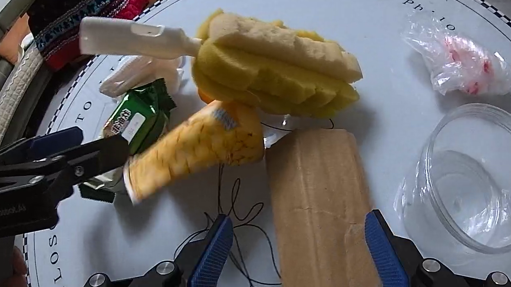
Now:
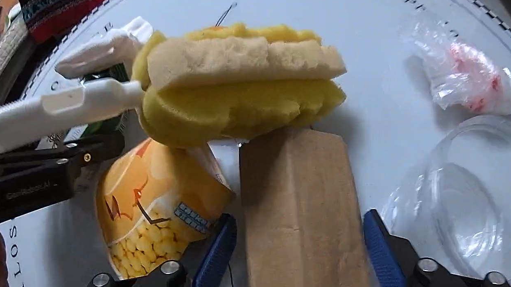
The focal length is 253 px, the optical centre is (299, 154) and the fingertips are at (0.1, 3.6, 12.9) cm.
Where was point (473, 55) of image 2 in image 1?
[464, 44]
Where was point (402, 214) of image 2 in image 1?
[410, 199]
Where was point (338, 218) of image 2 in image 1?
[343, 198]
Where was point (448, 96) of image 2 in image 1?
[446, 83]
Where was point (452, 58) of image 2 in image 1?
[446, 50]
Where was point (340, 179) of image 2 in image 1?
[345, 166]
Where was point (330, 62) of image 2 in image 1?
[347, 63]
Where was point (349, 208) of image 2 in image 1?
[354, 189]
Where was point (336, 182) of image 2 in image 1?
[340, 169]
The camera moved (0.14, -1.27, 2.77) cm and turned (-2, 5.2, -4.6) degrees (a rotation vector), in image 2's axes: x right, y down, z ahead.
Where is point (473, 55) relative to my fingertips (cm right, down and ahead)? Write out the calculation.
Same point in image 1: (464, 44)
Lens distortion: too large to triangulate
Depth ≈ 13.6 cm
Right of the camera ≈ 12.3 cm
Down from the camera ≈ -6.9 cm
From the fingertips = (right, down, depth) - fingertips = (12.3, -6.9, 13.6) - (0.1, 3.6, 12.9) = (12.2, -10.5, 0.7) cm
Would closing now pinch that exact spot? no
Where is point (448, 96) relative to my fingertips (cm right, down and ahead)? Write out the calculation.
Same point in image 1: (446, 83)
Lens distortion: too large to triangulate
Depth ≈ 14.6 cm
Right of the camera ≈ 10.1 cm
Down from the camera ≈ -3.9 cm
From the fingertips = (right, down, depth) - fingertips = (10.1, -3.9, 14.6) - (0.1, 3.6, 12.9) = (10.0, -7.5, 1.7) cm
Would closing now pinch that exact spot? no
